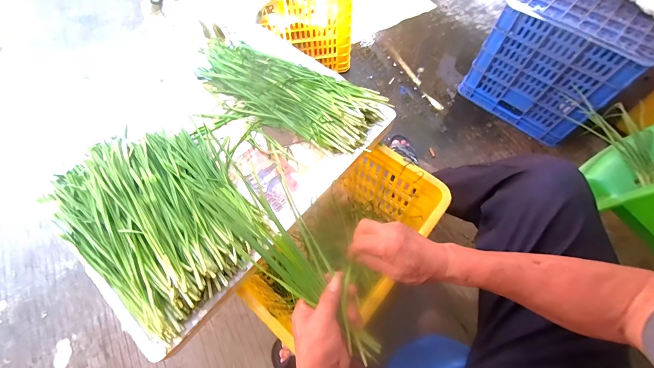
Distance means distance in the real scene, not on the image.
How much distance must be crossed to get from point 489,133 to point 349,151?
0.73m

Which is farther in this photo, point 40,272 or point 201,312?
point 40,272

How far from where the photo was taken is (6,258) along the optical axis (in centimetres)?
89.6

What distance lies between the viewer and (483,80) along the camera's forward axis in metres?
1.01

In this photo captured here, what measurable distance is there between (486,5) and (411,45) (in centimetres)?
39.6

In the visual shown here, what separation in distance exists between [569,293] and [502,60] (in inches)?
32.64

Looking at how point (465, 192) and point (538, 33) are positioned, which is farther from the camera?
point (538, 33)

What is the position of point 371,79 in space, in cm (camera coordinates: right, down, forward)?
(18.1, -42.6, 115.6)

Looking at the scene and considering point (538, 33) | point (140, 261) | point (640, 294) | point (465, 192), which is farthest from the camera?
point (538, 33)

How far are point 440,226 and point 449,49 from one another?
0.88 meters

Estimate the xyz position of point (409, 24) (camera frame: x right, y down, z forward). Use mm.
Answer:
(384, -744, 1317)

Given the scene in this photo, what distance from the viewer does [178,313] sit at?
41.0cm

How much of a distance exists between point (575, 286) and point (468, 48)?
1193 mm

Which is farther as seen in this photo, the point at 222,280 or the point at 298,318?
the point at 222,280

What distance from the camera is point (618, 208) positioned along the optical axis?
1.878ft

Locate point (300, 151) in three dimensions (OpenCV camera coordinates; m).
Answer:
(-0.055, -0.068, 0.581)

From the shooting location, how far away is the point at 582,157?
3.098ft

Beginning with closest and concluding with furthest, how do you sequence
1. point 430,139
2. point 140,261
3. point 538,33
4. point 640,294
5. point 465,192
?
point 640,294 < point 140,261 < point 465,192 < point 538,33 < point 430,139

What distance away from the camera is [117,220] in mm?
434

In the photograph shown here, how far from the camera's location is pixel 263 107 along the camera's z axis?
59.8 cm

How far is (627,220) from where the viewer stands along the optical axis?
1.873 ft

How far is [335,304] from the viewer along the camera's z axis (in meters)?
0.37

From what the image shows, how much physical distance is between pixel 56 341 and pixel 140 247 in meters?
0.71
